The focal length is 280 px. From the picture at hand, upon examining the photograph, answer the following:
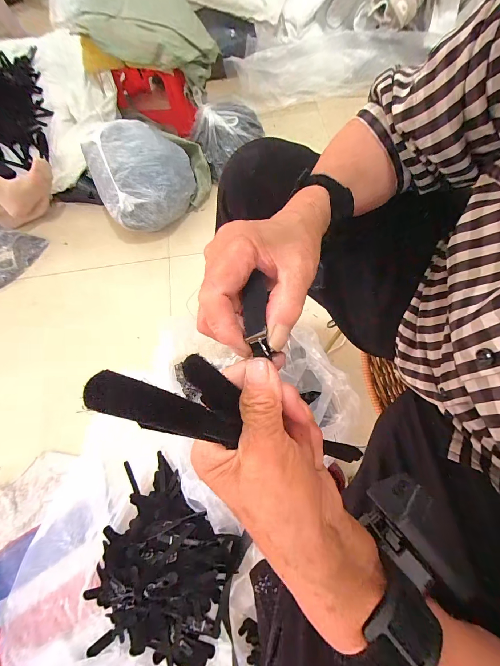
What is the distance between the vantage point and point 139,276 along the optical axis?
84.3 cm

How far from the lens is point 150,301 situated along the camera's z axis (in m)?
0.82

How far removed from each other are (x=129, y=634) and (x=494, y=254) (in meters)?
0.74

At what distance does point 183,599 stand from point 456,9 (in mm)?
1933

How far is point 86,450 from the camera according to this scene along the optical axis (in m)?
0.67

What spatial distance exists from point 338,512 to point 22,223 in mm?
1187

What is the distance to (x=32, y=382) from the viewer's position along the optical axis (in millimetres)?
735

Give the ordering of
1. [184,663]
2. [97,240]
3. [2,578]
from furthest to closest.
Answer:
[97,240]
[2,578]
[184,663]

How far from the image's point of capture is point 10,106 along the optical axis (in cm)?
94.5

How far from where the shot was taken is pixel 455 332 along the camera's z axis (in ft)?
0.71

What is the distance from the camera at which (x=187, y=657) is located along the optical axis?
0.47 meters

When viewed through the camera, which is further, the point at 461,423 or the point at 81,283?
the point at 81,283

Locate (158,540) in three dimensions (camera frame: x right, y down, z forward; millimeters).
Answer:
(-177, 402, 542)

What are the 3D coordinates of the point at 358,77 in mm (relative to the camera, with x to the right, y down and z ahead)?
(423, -998, 1094)

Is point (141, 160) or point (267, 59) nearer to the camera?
point (141, 160)

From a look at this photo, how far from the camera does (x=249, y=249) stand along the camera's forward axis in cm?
16.8

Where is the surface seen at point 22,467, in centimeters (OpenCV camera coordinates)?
(-52.8, 31.1, 65.0)

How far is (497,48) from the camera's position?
0.575ft

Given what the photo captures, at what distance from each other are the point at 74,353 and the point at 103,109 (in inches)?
29.93

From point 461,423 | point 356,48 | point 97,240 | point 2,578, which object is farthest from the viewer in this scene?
point 356,48

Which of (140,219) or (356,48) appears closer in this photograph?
(140,219)

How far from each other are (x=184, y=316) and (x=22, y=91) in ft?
3.20

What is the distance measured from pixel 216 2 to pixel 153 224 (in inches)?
35.16
